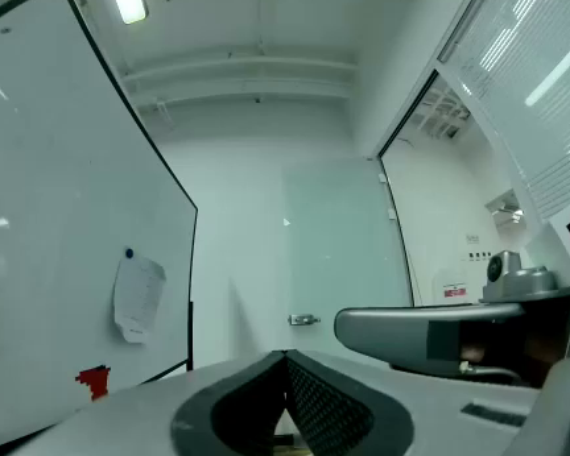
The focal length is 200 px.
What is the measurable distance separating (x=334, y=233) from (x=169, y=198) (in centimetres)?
119.8

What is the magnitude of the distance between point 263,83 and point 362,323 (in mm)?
2542

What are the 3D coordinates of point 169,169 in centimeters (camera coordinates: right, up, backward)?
(-52.7, 28.3, -83.9)

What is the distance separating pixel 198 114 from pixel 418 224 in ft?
9.08

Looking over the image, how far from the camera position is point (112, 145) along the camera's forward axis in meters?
0.46

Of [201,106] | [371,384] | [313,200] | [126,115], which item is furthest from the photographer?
[201,106]

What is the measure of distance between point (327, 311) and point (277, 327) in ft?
1.30

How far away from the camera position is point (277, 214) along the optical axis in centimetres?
170.7

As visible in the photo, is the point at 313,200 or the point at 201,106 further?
the point at 201,106

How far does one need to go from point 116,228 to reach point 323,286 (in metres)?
1.32

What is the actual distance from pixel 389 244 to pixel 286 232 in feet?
2.75

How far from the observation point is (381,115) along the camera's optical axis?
1554 millimetres

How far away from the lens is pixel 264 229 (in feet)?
5.41

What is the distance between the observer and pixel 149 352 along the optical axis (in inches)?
21.62

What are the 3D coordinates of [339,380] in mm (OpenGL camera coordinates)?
(23, -62, -66)

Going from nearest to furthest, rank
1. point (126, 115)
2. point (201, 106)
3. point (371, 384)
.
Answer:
point (371, 384) < point (126, 115) < point (201, 106)

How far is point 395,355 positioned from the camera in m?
0.08

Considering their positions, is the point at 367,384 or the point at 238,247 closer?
the point at 367,384

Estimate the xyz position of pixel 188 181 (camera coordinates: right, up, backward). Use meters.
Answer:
(-0.928, 0.469, -1.809)

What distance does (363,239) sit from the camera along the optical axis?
1.54m

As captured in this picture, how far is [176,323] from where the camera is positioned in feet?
2.62

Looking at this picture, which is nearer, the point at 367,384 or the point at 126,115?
the point at 367,384

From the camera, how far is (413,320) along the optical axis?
7.7 cm
